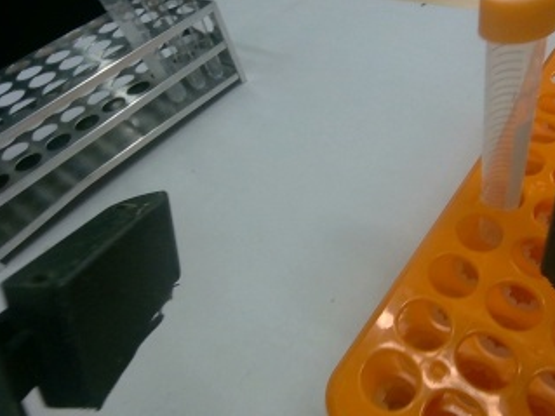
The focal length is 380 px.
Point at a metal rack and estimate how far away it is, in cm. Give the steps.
Position in the image: (174, 65)
Edge pixels: (31, 54), (116, 164)
Size in pixels = sqrt((116 - 31)^2 + (164 - 54)^2) = 139 px
Physical size: about 11.1 cm
Distance from the camera = focal length * physical size / size in pixels = 380 * 11.1 / 139 = 30.3 cm
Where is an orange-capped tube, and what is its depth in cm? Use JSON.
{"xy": [521, 20], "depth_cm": 10.0}
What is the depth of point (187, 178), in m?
0.281
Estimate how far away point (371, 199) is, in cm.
23.5
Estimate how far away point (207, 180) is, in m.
0.276
